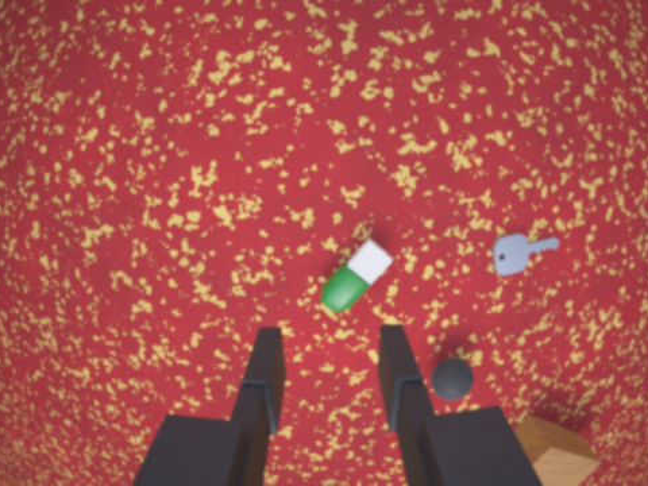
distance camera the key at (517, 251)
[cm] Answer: About 17.7cm.
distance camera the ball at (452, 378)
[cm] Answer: About 17.5cm.
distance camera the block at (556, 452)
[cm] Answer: About 17.5cm.
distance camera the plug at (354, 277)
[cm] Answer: About 17.2cm.
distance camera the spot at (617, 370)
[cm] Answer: About 20.2cm.
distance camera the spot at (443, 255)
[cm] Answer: About 18.2cm.
